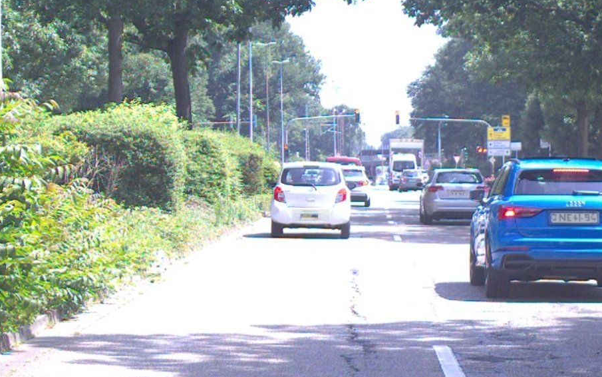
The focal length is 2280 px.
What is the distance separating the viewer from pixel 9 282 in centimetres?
1623

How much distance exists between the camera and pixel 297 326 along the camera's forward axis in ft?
68.7

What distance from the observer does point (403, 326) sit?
69.0 ft

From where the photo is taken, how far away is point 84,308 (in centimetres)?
2144

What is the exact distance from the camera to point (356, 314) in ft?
75.0

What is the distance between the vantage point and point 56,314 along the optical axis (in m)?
18.2

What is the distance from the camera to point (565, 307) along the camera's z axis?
24147mm

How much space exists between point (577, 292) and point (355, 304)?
3.38 meters

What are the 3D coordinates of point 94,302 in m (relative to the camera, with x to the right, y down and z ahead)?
(-2.00, 1.10, 22.00)

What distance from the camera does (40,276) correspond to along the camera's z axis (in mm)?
18306

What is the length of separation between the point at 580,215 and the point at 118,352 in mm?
7484

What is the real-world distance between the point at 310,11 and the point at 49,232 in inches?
1921

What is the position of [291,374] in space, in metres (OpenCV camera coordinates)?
(-0.07, 1.34, 16.59)

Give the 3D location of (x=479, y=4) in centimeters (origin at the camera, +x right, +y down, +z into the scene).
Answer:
(493, -501, 6300)

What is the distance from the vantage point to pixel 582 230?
24371 millimetres
